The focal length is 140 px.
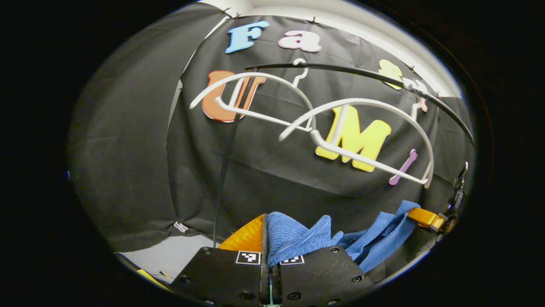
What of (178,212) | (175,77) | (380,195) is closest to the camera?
(175,77)

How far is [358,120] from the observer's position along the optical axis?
18.79 inches

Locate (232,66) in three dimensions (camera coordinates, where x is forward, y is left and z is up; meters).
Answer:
(0.495, 0.188, 0.484)

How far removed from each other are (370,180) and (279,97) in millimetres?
612

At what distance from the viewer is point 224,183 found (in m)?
0.622

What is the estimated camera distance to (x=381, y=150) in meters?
0.487

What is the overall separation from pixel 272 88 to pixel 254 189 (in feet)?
1.688

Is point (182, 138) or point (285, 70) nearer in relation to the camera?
point (285, 70)

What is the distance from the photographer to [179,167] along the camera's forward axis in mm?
634

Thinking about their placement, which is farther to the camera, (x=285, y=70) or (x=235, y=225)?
(x=235, y=225)

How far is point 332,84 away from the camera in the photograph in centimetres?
46.5

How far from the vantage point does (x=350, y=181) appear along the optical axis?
54.1 cm

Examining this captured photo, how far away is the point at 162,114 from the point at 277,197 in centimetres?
73.5

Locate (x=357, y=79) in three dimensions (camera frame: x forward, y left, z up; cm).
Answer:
(43.5, -39.0, 39.6)

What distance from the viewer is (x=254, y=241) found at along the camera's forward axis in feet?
0.274

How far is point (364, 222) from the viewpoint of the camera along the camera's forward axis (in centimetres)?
60.9

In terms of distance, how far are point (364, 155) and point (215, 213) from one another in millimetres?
675
